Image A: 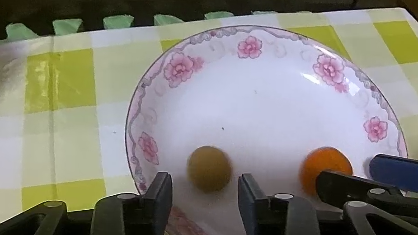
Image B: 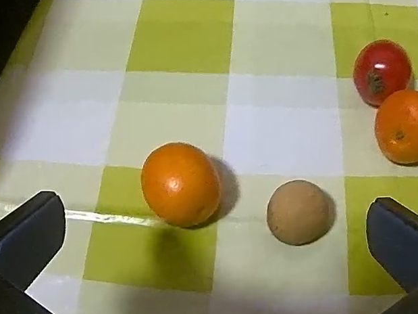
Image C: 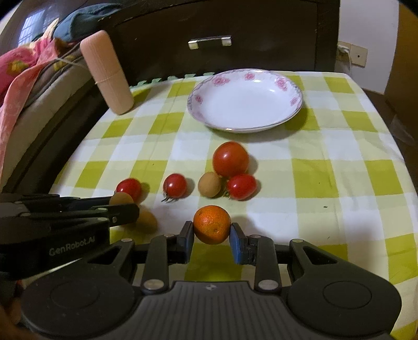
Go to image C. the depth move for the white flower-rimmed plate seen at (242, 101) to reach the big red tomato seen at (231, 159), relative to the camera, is closer
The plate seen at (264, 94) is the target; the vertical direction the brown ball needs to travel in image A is up.
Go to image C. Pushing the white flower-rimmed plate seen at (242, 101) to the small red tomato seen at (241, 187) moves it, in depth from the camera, closer
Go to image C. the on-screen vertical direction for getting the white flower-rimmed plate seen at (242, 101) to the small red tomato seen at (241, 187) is down
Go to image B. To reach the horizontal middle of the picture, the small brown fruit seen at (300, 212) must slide left.
